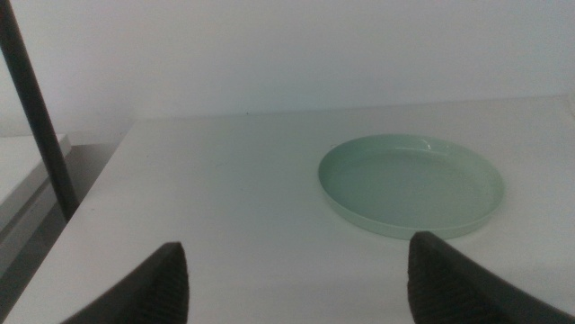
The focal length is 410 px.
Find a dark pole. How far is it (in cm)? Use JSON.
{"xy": [14, 53], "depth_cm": 34.4}
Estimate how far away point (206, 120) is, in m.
0.626
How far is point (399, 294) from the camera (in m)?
0.308
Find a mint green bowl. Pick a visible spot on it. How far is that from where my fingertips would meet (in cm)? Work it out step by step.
Where the fingertips would meet: at (304, 261), depth ≈ 11.9 cm
Mint green bowl: at (408, 184), depth ≈ 43.6 cm
Ahead = object depth - fingertip depth = 43.6 - 11.9 = 31.7 cm
Right of the fingertips ≈ 12.1 cm
Down from the fingertips ≈ -0.7 cm
Total distance = √(ahead² + right² + down²) = √(31.7² + 12.1² + (-0.7)²) = 33.9 cm
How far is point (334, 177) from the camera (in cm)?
45.3
